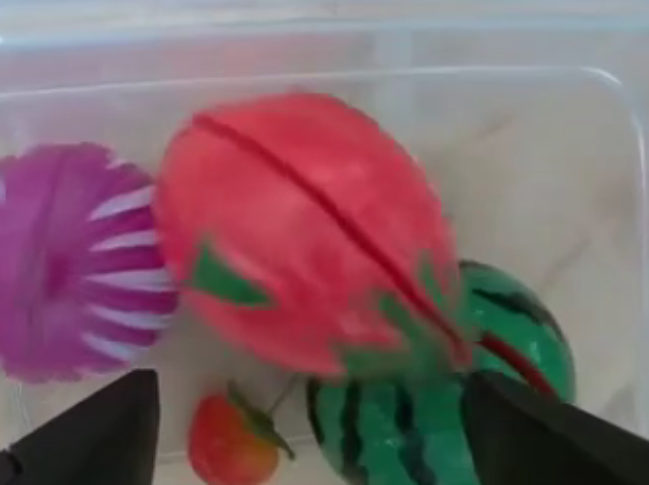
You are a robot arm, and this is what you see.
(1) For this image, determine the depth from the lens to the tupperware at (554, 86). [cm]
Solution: Somewhere near 18.9 centimetres.
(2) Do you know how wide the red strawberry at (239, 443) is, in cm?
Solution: Somewhere near 2.6 centimetres.
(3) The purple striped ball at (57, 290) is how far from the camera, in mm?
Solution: It's about 136 millimetres away.
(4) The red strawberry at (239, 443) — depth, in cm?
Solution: Around 16.9 centimetres.
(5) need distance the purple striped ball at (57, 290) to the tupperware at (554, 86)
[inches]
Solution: The distance is about 6.1 inches.
